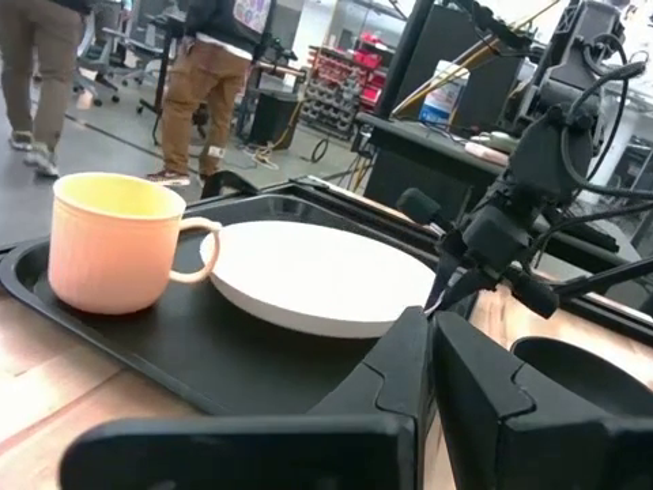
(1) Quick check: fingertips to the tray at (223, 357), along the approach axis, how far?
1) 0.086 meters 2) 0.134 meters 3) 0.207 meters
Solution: 3
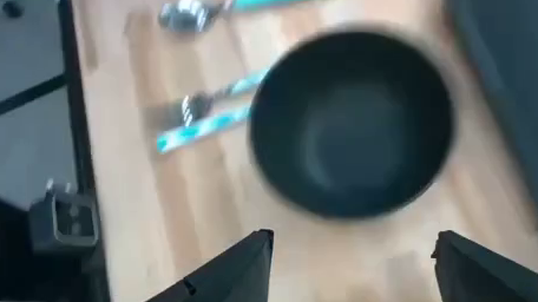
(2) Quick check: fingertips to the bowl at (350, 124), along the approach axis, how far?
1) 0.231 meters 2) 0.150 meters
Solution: 1
